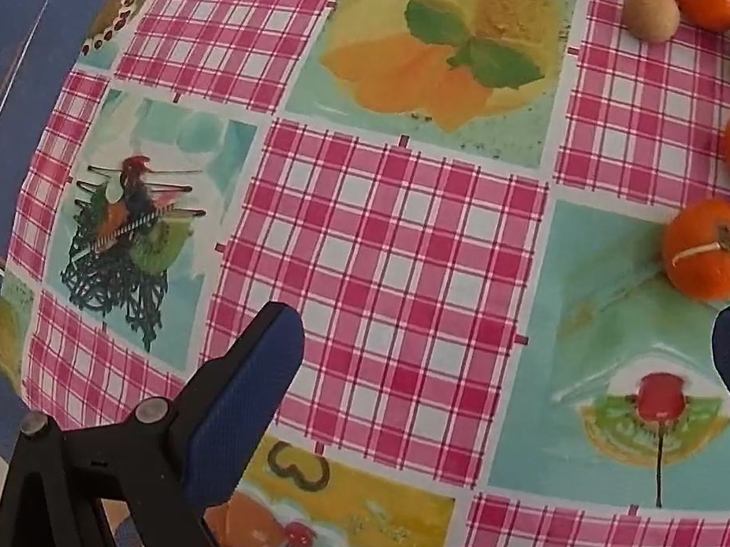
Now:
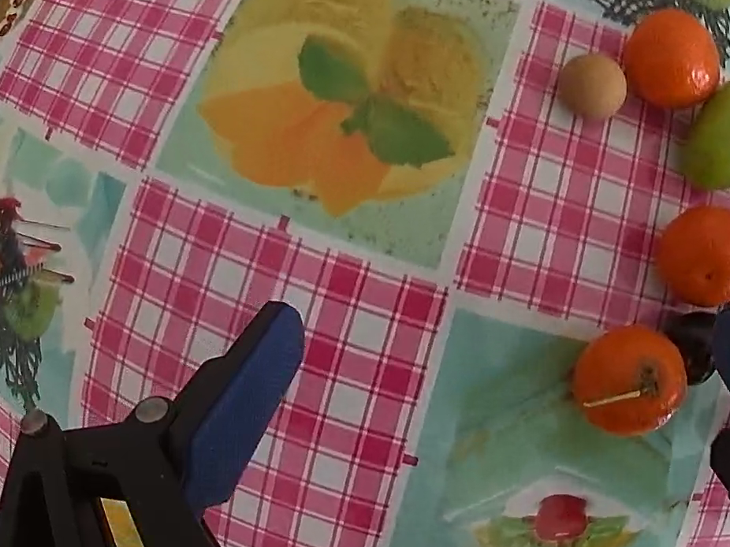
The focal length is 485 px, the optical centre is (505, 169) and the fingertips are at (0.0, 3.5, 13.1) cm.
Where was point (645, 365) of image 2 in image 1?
[721, 224]
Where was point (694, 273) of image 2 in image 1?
out of view
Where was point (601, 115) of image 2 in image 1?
[661, 38]
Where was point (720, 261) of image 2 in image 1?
out of view
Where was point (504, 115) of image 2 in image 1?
[582, 45]
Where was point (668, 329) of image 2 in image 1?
out of view
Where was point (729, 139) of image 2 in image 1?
out of view
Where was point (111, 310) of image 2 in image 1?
[243, 233]
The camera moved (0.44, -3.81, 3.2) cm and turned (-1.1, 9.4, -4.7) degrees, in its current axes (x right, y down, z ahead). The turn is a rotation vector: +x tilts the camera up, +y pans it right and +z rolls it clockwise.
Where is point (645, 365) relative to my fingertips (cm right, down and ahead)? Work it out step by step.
In image 1: (721, 224)
Lens distortion: too large to triangulate
Estimated depth ≈ 13.3 cm
Right of the camera ≈ 4.2 cm
Down from the camera ≈ 5.9 cm
Offset = (right, down, depth) - fingertips = (4.2, 5.9, 13.3) - (0.0, 3.5, 13.1) = (4.2, 2.4, 0.2) cm
Would closing now pinch that exact spot? no
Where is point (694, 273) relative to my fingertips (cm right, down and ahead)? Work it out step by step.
In image 1: out of view, so can't triangulate
Estimated depth ≈ 15.3 cm
Right of the camera ≈ 6.4 cm
Down from the camera ≈ 3.5 cm
Offset = (right, down, depth) - fingertips = (6.4, 3.5, 15.3) - (0.0, 3.5, 13.1) = (6.4, 0.0, 2.2) cm
Would closing now pinch that exact spot? no
